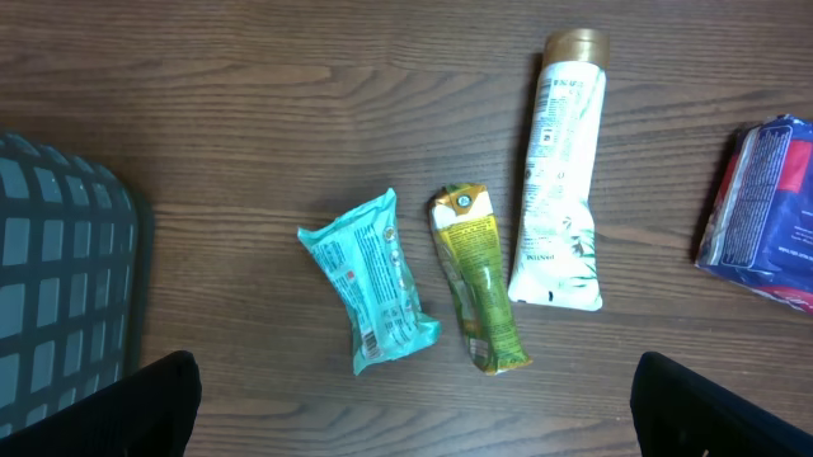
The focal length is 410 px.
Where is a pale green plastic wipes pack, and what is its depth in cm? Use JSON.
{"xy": [353, 248], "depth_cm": 31.6}
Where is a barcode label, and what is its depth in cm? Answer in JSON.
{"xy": [371, 343], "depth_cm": 31.9}
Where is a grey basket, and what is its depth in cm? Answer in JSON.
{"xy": [69, 208], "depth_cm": 24.1}
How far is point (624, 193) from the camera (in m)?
0.34
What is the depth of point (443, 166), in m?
0.35
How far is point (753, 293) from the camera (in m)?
0.34
